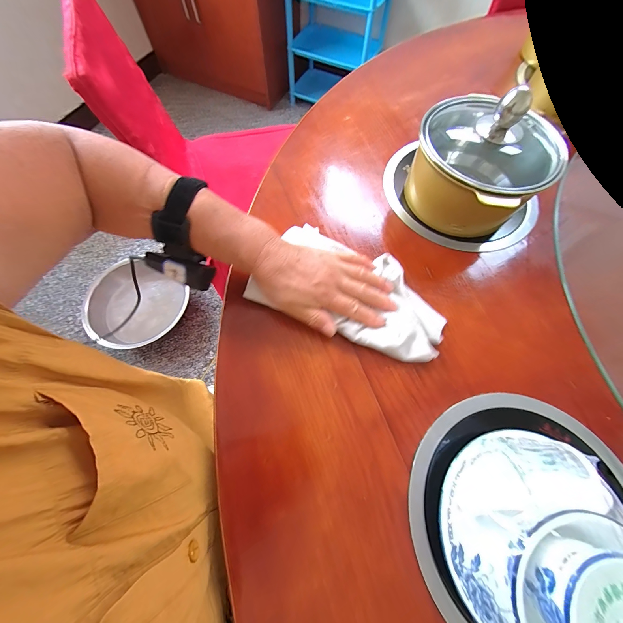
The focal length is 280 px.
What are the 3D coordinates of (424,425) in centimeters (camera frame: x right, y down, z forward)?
(11.4, 11.5, 28.0)

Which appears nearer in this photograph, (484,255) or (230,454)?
(230,454)

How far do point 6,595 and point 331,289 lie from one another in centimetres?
27.1

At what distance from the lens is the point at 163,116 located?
2.368ft

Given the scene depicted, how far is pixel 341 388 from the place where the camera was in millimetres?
294

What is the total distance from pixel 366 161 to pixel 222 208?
0.267 m

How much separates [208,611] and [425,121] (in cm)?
53.1

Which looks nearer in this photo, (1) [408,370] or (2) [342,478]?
(2) [342,478]

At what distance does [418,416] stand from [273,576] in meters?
0.190

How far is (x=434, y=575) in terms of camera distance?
0.231 metres

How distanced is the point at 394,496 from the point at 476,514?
0.215ft

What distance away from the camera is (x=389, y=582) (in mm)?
230

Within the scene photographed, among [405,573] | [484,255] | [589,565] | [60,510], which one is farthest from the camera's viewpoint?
[484,255]

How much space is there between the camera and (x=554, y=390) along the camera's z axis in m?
0.296

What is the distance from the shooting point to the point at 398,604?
0.226 m

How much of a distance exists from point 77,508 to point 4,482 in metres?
0.040

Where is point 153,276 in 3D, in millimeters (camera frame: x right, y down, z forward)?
(-651, -144, 1144)

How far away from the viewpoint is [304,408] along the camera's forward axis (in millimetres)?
282

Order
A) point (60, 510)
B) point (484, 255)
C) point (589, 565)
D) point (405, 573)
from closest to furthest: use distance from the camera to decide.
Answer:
point (60, 510) → point (589, 565) → point (405, 573) → point (484, 255)

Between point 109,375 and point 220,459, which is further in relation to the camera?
point 220,459

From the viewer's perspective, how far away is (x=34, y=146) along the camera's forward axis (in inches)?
8.11

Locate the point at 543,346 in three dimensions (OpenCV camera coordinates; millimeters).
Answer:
(265, 39, 317)

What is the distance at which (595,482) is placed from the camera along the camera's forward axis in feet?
0.724
